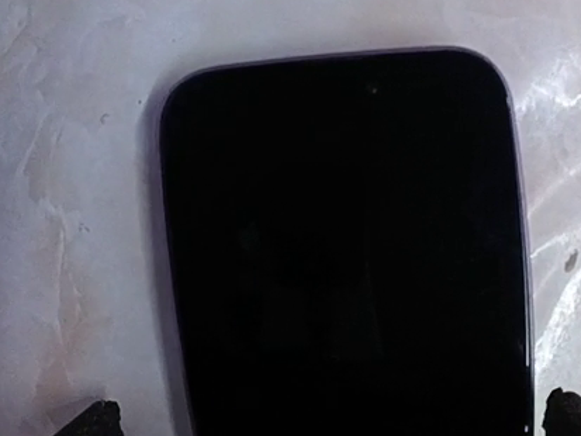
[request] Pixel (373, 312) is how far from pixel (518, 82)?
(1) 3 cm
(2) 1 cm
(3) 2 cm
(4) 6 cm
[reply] (4) 6 cm
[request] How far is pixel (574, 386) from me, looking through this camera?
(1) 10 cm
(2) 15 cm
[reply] (1) 10 cm
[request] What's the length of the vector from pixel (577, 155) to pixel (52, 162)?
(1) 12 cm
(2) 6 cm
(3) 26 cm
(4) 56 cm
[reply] (1) 12 cm
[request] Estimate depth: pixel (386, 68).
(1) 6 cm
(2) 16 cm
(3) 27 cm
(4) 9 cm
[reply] (4) 9 cm
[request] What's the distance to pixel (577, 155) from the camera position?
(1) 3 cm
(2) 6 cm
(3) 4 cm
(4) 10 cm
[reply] (4) 10 cm
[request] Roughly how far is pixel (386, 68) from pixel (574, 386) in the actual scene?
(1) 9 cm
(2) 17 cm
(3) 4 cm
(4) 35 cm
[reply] (1) 9 cm
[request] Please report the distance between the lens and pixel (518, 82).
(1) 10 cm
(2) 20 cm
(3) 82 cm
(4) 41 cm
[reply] (1) 10 cm
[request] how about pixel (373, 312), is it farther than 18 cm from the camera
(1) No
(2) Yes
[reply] (1) No
